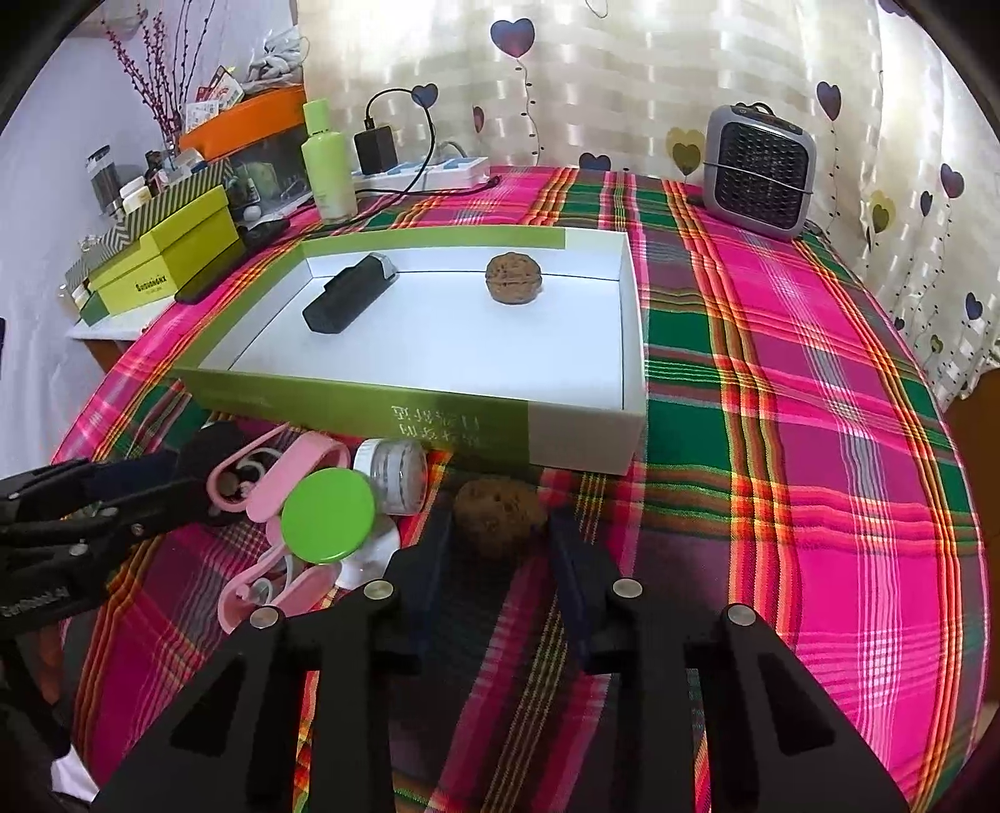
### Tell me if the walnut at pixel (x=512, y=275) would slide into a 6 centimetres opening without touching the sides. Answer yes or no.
yes

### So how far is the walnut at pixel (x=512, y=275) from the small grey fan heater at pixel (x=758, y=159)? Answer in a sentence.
The distance is about 29.5 centimetres.

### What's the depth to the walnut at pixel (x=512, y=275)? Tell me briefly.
Close to 20.1 centimetres.

